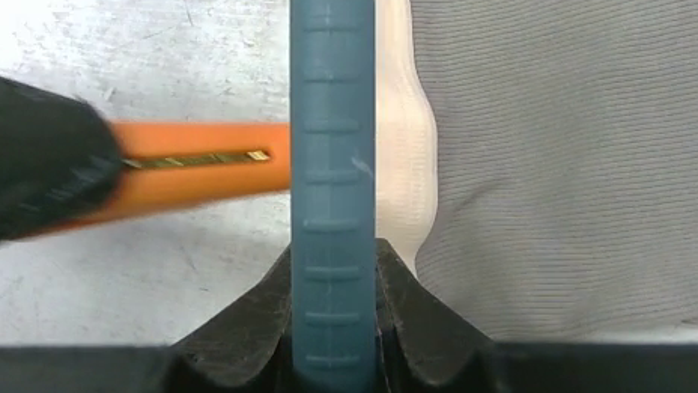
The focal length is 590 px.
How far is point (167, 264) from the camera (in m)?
0.20
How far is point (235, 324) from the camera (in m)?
0.09
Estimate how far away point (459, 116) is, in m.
0.19
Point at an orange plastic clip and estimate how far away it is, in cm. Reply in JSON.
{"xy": [184, 166], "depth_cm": 10.7}
